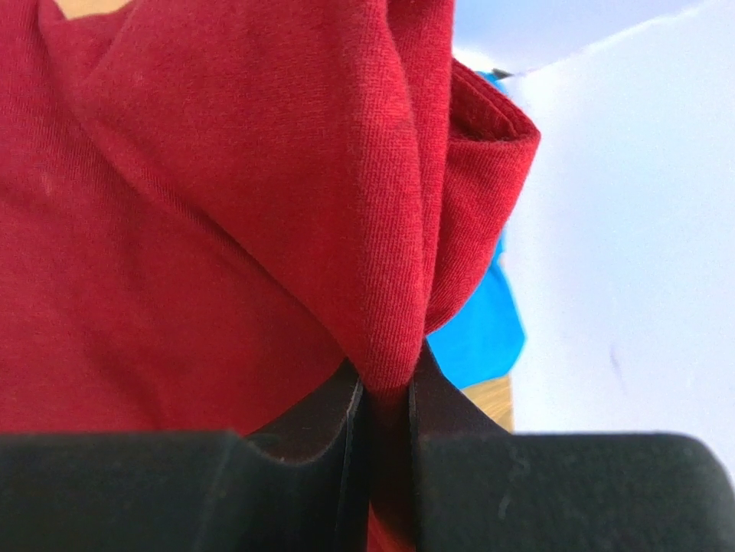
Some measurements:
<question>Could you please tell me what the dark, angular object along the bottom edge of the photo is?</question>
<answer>A gripper's jaws</answer>
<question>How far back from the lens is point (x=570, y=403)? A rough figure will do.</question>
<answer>That's 42 cm.</answer>
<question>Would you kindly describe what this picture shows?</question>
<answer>A dark gripper is pinching a fold of red fabric in the foreground, with something bright blue, a white surface and bits of a light brown surface visible behind it.</answer>
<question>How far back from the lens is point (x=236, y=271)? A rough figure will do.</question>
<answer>Looks like 16 cm.</answer>
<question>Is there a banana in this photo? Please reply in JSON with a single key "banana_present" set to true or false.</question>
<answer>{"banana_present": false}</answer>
